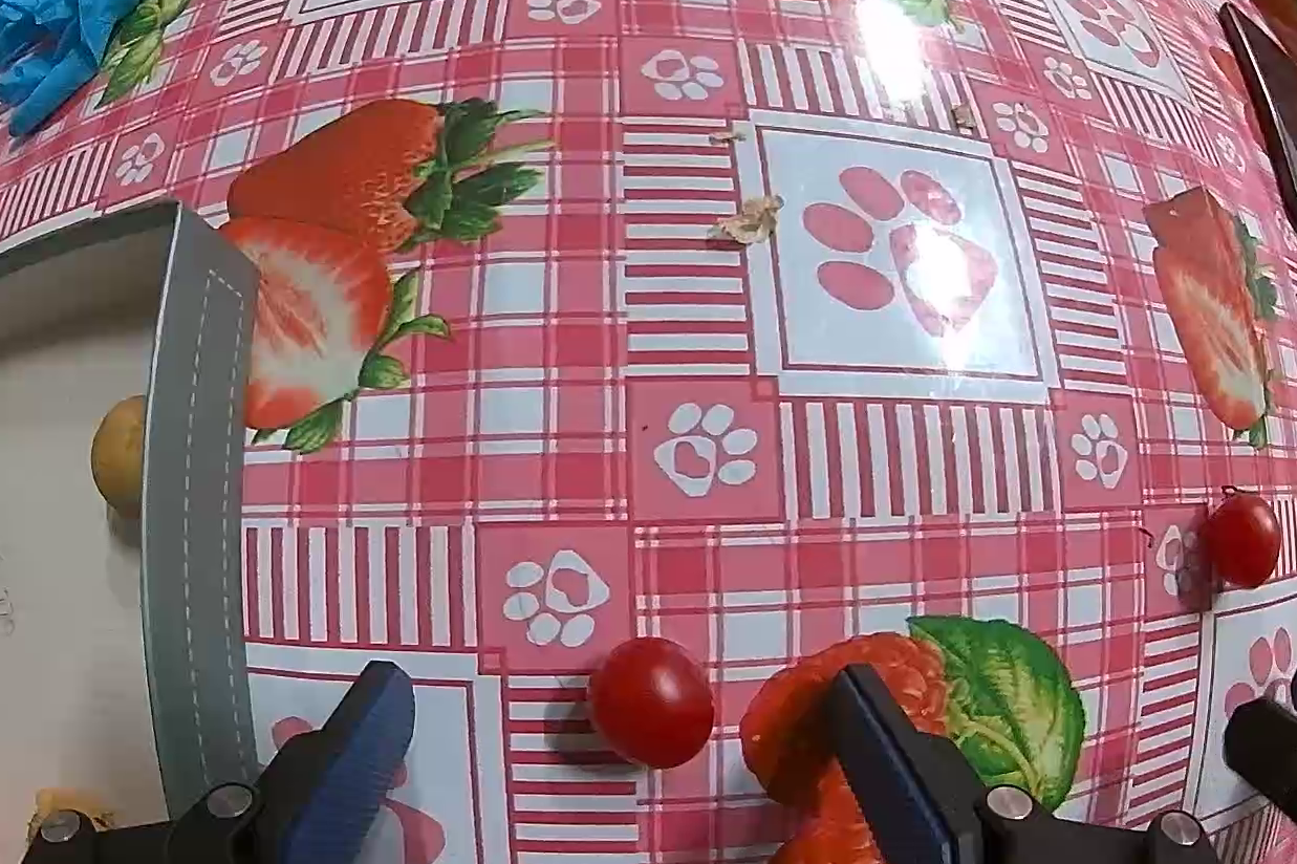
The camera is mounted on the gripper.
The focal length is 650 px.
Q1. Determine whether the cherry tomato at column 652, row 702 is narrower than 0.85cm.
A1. No

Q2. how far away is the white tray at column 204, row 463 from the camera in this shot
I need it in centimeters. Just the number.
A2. 10.7

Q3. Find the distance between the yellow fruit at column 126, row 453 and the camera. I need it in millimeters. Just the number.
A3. 97

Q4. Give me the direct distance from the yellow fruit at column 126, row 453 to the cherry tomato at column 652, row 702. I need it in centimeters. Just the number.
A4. 10.8

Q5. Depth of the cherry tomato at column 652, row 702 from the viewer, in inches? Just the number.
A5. 4.1

